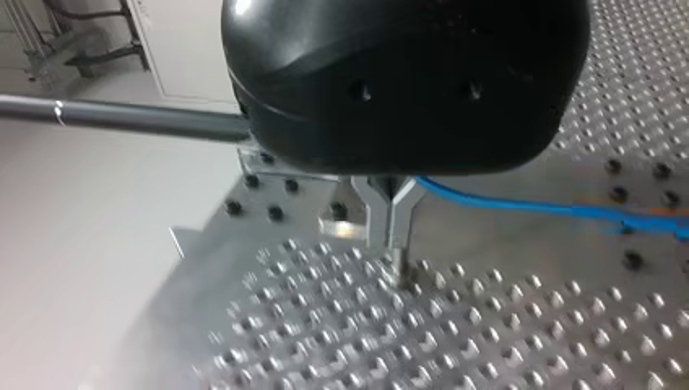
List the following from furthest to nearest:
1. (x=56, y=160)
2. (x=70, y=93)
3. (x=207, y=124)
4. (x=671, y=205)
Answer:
(x=70, y=93) > (x=56, y=160) > (x=207, y=124) > (x=671, y=205)

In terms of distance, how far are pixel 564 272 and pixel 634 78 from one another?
0.26 m

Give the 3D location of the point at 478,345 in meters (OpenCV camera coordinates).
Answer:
(0.063, 0.067, 0.240)

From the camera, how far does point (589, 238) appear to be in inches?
11.45

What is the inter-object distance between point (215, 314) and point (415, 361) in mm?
108

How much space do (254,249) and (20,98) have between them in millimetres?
400

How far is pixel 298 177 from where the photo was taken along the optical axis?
13.89 inches

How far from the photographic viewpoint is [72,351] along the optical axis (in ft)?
3.60

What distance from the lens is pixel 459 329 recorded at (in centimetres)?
24.7

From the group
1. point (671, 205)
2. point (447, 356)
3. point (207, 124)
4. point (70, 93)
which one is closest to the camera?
point (447, 356)

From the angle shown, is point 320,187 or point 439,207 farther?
point 320,187

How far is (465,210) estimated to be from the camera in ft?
1.04

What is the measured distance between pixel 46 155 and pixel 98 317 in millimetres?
809

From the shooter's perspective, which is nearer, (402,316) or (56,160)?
(402,316)

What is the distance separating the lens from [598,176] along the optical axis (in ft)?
1.09

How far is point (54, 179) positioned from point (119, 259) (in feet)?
1.61

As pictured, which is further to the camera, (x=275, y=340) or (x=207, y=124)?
(x=207, y=124)

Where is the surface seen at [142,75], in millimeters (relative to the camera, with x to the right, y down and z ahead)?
(-856, -541, 2059)

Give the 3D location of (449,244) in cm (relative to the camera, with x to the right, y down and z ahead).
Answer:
(6.0, 2.3, 29.3)

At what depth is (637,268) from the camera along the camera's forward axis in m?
0.27

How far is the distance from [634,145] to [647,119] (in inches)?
1.65

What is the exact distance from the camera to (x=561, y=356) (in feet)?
0.76

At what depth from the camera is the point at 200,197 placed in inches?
57.66
